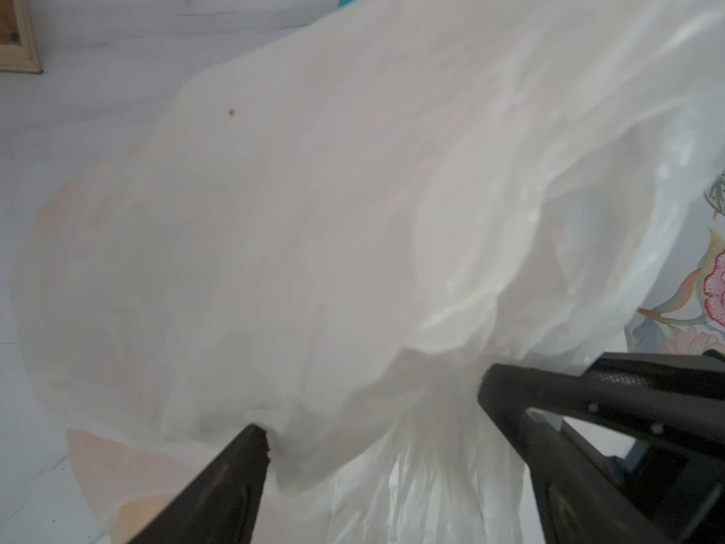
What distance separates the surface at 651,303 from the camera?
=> 0.522 m, roughly.
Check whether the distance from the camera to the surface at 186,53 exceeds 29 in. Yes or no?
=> No
